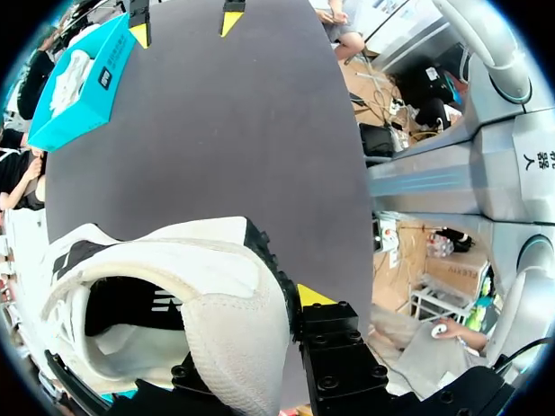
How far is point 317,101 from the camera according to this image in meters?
0.416

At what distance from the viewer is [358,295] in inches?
17.24

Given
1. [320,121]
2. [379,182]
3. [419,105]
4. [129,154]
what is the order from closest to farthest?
[129,154]
[320,121]
[379,182]
[419,105]

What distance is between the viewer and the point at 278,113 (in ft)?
1.294

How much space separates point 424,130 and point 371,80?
0.785 meters

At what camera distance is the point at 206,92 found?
0.359m

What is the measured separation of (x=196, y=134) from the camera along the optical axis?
1.167 feet

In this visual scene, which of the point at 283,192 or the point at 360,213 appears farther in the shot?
the point at 360,213

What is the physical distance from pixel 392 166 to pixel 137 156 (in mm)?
880

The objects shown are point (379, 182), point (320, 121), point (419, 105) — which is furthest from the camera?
point (419, 105)

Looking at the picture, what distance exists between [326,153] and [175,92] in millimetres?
388

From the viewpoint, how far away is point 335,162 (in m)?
0.423

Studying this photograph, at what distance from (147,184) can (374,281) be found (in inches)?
62.65

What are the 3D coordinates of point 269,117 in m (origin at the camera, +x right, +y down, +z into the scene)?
(-0.018, -0.202, 0.390)

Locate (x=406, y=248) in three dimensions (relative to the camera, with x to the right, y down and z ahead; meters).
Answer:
(1.164, 0.360, 1.411)

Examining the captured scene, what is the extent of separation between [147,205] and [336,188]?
420 mm

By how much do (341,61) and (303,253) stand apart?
71.44 inches

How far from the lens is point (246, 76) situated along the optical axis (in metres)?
0.378

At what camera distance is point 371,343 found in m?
0.724

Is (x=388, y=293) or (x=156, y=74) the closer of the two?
(x=156, y=74)

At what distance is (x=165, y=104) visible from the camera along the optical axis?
1.107ft

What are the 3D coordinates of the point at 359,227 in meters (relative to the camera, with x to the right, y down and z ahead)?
(0.201, 0.048, 0.436)

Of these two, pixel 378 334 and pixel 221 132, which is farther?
pixel 378 334
